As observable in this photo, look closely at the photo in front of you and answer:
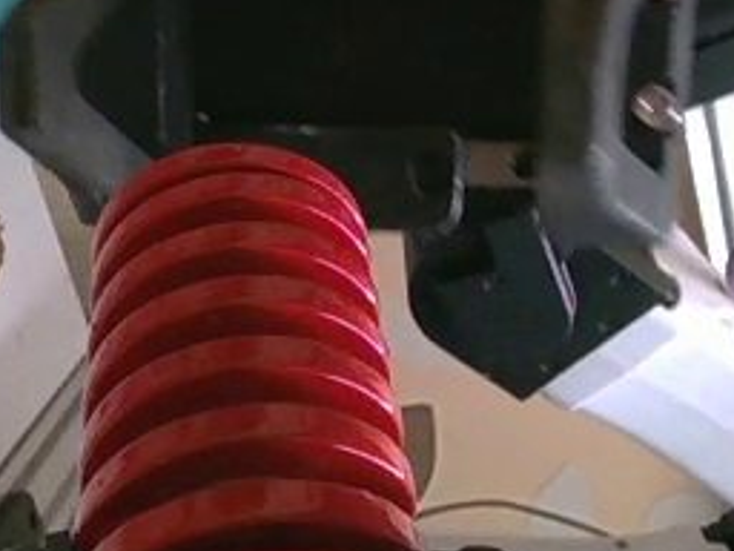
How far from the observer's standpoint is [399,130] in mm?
194

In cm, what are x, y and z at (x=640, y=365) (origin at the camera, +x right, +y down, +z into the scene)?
(7.7, 2.5, 32.9)

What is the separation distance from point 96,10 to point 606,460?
0.676 m

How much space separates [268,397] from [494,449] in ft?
2.315

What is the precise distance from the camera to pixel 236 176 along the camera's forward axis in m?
0.113

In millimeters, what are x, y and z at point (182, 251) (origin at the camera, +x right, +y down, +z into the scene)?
(-18, -2, 106)

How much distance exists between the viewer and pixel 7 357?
24.02 inches

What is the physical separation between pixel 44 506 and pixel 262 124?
0.460 m

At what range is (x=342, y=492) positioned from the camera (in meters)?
0.088

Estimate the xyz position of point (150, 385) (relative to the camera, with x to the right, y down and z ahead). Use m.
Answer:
(-0.019, 0.009, 0.096)

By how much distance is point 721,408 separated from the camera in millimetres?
346

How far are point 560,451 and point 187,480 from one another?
0.714 m

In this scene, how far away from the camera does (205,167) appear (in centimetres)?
11.4

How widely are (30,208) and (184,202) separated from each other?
595 mm

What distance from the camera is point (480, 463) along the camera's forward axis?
2.596 ft

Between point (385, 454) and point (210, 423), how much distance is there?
0.59 inches

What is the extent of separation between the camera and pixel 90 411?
103 millimetres

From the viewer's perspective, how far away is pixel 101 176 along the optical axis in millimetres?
153
